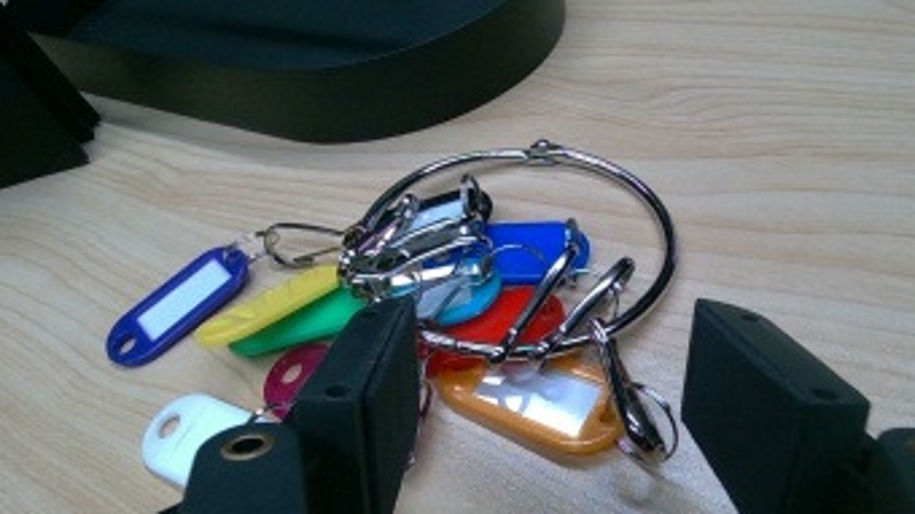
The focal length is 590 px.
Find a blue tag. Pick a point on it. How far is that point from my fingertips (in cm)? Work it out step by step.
Where the fingertips would meet: at (551, 356), depth ≈ 11.2 cm
Blue tag: at (205, 283), depth ≈ 17.5 cm
Ahead = object depth − fingertip depth = 17.5 − 11.2 = 6.3 cm
Right of the fingertips ≈ -9.9 cm
Down from the fingertips ≈ -1.8 cm
Distance = √(ahead² + right² + down²) = √(6.3² + (-9.9)² + (-1.8)²) = 11.9 cm
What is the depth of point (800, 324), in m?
0.14
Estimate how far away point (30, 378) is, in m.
0.17
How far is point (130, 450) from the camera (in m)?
0.15
